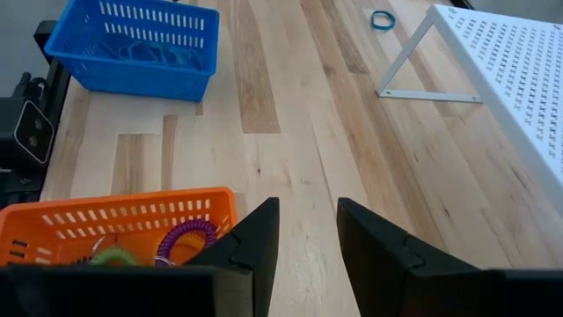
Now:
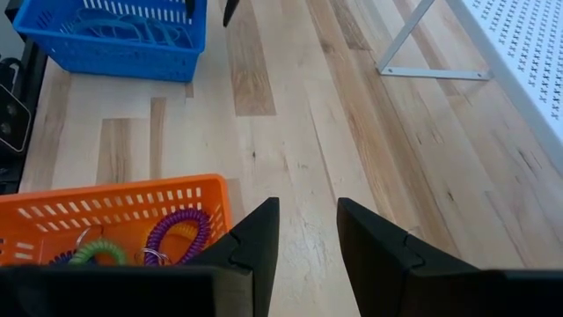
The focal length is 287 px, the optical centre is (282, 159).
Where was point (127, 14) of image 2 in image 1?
[144, 39]
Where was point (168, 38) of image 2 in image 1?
[180, 60]
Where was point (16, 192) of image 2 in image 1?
[37, 200]
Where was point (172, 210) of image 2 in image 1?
[182, 221]
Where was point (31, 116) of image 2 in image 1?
[54, 131]
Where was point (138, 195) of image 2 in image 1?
[151, 206]
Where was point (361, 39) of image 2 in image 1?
[360, 63]
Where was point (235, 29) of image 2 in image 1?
[243, 53]
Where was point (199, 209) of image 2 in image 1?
[207, 220]
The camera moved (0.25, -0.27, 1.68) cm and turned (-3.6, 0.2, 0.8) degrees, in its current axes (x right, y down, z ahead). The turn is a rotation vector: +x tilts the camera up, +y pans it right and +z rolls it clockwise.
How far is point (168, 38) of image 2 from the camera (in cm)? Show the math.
Match in image 1: (180, 60)
Lens distortion: small
Corrected for the turn = (180, 60) rotated by (3.6, -0.2, -0.8) degrees = (175, 41)
Shift in x = 175 − 168 = 7 px, too small to triangulate
Estimated depth ≈ 34.4 cm
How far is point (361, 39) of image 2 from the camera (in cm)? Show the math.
Match in image 1: (360, 63)
Lens distortion: small
Corrected for the turn = (360, 63) rotated by (3.6, -0.2, -0.8) degrees = (359, 41)
Shift in x = 359 − 361 = -2 px, too small to triangulate
Estimated depth ≈ 43.6 cm
